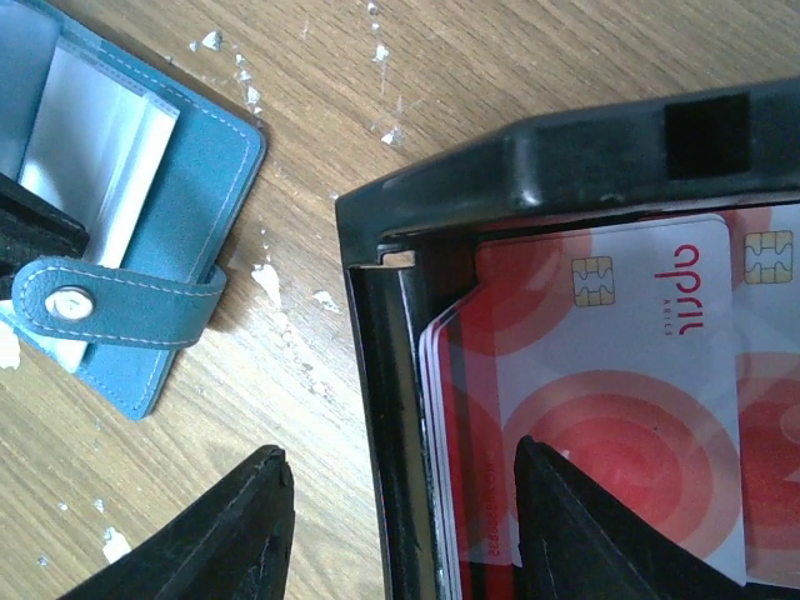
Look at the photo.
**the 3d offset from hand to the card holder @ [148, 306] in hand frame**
left 0.067 meters, up 0.014 meters and forward 0.042 meters

